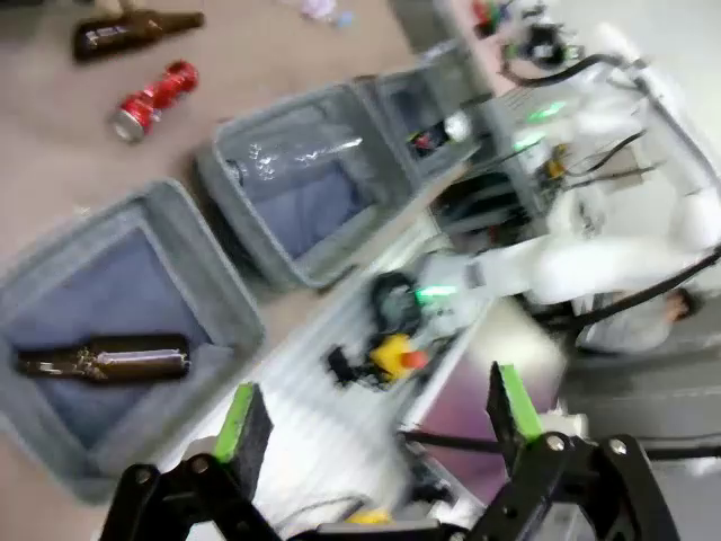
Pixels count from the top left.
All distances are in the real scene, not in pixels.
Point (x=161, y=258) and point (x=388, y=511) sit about 0.71 m from each other.
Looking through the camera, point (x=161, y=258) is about 0.44 m away.
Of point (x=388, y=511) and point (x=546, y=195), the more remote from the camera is point (x=546, y=195).
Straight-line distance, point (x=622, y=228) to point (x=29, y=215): 3.41 m.
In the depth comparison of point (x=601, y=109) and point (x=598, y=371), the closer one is point (x=601, y=109).
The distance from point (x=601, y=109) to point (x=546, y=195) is 0.52 m.
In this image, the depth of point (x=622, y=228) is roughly 2.73 m.
